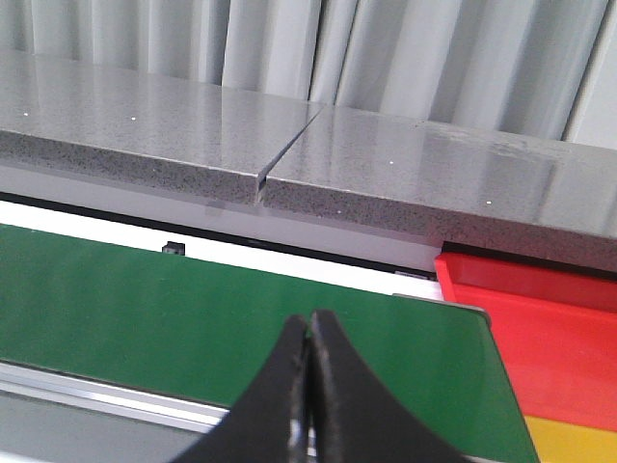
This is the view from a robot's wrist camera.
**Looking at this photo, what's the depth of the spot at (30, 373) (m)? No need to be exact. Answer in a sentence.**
In camera coordinates, the spot at (30, 373) has a depth of 0.27 m.

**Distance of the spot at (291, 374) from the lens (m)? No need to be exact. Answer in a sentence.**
The z-distance from the camera to the spot at (291, 374) is 0.08 m.

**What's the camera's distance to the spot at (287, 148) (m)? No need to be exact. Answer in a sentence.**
The z-distance from the camera to the spot at (287, 148) is 0.69 m.

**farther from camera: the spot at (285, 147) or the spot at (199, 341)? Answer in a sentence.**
Depth comparison of the spot at (285, 147) and the spot at (199, 341): the farther is the spot at (285, 147).

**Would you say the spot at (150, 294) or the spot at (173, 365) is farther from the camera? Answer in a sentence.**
In terms of distance to the camera, between the spot at (150, 294) and the spot at (173, 365) the larger belongs to the spot at (150, 294).

